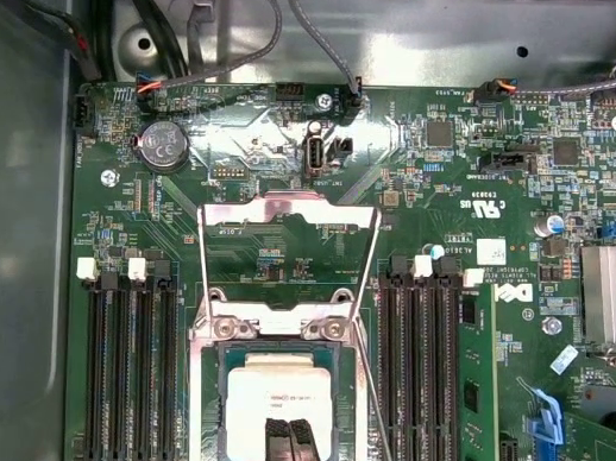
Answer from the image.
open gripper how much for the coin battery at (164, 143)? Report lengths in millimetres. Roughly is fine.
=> Approx. 22 mm.
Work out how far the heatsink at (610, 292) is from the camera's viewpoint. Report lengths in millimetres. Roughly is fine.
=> Approx. 197 mm.
